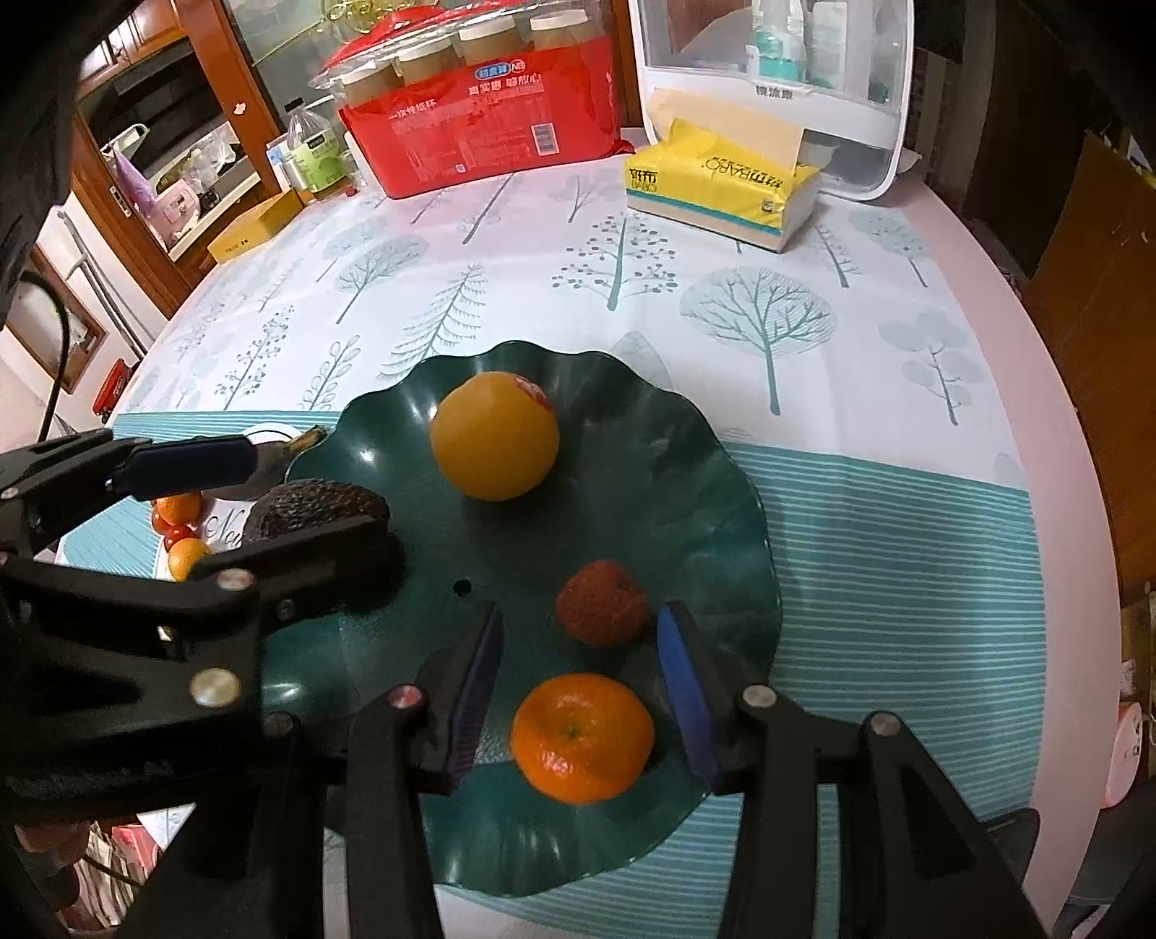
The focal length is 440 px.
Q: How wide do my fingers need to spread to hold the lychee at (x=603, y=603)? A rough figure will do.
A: 3 centimeters
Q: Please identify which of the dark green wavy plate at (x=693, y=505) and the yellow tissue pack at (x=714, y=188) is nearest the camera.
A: the dark green wavy plate
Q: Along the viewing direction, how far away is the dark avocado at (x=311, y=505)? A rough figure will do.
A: 15 centimeters
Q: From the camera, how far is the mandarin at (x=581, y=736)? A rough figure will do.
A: 12 centimeters
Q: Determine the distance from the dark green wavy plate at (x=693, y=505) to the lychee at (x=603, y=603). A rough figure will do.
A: 6 centimeters
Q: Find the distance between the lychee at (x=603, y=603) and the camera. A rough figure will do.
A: 14 centimeters
